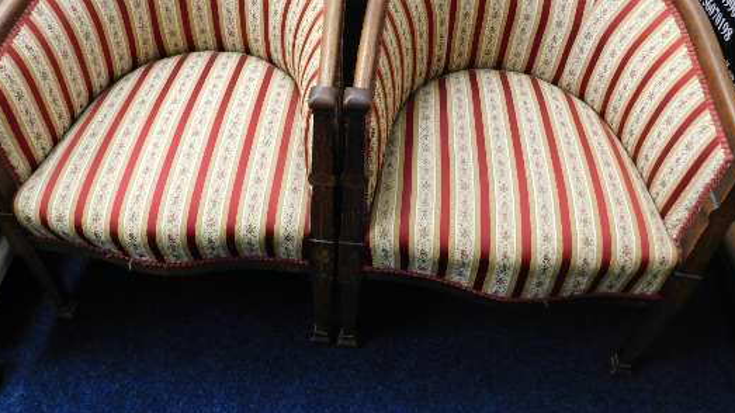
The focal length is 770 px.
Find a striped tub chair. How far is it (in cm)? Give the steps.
Position in the image: (537, 120)
Opposite edges: (364, 31), (731, 217)
Size in the image = √((731 − 364)² + (217 − 31)²) = 411 px
Real size ≈ 59.9 cm
Depth = focal length × real size / size in the image = 770 × 59.9 / 411 = 112.2 cm
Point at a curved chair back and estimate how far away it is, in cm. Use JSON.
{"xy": [557, 38], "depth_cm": 125.8}
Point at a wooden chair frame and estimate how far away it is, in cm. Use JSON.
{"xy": [709, 56], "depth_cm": 103.0}
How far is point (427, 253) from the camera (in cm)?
104.9
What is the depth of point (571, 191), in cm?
109.5
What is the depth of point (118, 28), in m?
1.242
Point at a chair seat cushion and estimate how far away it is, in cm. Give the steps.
Position in the image: (513, 194)
Opposite edges: (387, 152), (676, 247)
Size in the image = √((676 − 387)² + (247 − 152)²) = 304 px
Real size ≈ 42.9 cm
Depth = focal length × real size / size in the image = 770 × 42.9 / 304 = 108.7 cm
